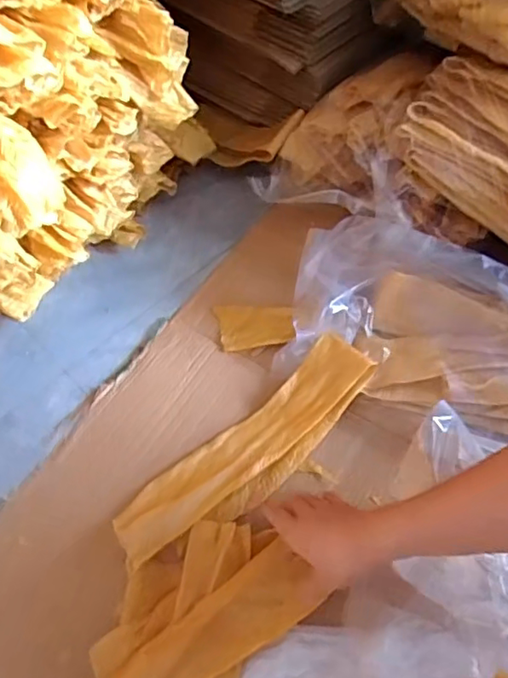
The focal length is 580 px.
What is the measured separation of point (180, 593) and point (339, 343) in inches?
12.94

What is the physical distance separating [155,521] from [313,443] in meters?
0.19

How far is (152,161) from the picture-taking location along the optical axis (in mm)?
802

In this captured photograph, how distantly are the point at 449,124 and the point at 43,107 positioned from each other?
47.1 centimetres

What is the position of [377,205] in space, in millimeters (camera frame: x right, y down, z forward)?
(169, -183, 805)

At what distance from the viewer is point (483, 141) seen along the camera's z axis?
0.69 m

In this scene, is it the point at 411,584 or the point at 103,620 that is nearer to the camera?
the point at 411,584

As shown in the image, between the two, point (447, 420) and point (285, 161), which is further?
point (285, 161)

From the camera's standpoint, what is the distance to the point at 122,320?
796mm

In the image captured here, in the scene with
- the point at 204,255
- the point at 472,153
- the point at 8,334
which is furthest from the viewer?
the point at 204,255

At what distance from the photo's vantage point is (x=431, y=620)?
0.47m

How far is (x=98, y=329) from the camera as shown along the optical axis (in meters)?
0.78

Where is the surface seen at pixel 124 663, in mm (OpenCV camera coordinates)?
(-114, 287, 510)

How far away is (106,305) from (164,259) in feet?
0.37

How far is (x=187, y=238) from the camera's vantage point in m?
0.87

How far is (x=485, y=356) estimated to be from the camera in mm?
675

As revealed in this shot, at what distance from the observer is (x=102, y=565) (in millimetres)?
608

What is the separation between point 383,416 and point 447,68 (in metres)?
0.44

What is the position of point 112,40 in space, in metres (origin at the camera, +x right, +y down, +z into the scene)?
(-0.172, -0.362, 0.695)

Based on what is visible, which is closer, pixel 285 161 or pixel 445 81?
pixel 445 81

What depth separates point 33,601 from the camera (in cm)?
57.3

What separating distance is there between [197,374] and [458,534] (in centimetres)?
39.6

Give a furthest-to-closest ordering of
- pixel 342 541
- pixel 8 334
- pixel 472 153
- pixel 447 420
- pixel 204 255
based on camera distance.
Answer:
pixel 204 255 → pixel 8 334 → pixel 472 153 → pixel 447 420 → pixel 342 541
